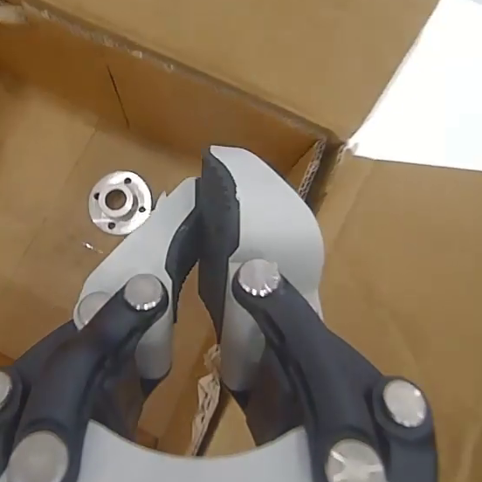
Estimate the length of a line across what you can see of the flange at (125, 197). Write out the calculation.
Actual size ≈ 5.7 cm
Opposite edges: (93, 223), (144, 182)
Size in pixels = √((144 − 93)² + (223 − 182)²) = 65 px
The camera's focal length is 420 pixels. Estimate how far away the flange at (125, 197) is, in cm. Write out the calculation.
Depth = focal length × actual size ÷ size in pixels = 420 × 5.7 ÷ 65 = 36.8 cm
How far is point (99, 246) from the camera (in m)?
0.370
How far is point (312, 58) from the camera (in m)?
0.208
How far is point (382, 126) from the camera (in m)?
0.402
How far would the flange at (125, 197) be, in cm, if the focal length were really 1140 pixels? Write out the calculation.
Depth = focal length × actual size ÷ size in pixels = 1140 × 5.7 ÷ 65 = 100.0 cm
